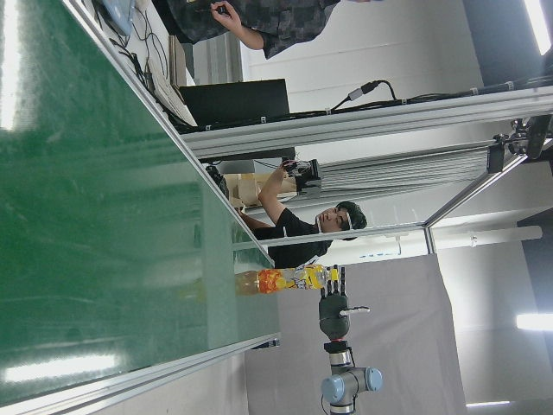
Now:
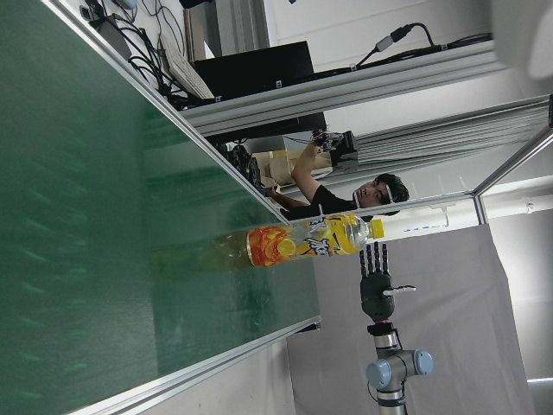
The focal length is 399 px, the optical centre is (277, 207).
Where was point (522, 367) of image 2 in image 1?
[461, 388]
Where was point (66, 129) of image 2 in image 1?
[121, 158]
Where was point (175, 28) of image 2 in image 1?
[161, 53]
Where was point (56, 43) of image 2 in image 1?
[117, 92]
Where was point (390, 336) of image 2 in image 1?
[344, 354]
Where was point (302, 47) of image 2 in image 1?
[280, 84]
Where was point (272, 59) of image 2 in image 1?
[253, 92]
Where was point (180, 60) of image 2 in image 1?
[164, 83]
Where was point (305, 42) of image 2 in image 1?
[283, 80]
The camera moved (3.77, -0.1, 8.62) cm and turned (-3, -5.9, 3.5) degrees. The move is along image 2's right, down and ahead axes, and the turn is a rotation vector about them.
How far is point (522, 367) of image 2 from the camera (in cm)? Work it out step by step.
Match in image 1: (461, 388)
Lens distortion: small
Corrected for the turn = (461, 388) rotated by (3, 5.9, -3.5) degrees = (519, 360)
Parallax in y = 360 - 367 = -7 px, too small to triangulate
Depth by eye ≈ 152.9 cm
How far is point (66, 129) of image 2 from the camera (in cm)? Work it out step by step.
Match in image 1: (121, 158)
Lens distortion: small
Corrected for the turn = (121, 158) rotated by (3, 5.9, -3.5) degrees = (163, 147)
Parallax in x = 163 - 66 = 97 px
Pixels from centre = 163 - 277 = -114 px
Depth = (focal length × move right - pixels from centre × move ahead) / parallax = (399 × 3.77 - (-114) × 8.62) / 97 = (1504.23 - (-982.68)) / 97 = 2486.91 / 97 = 25.6 cm
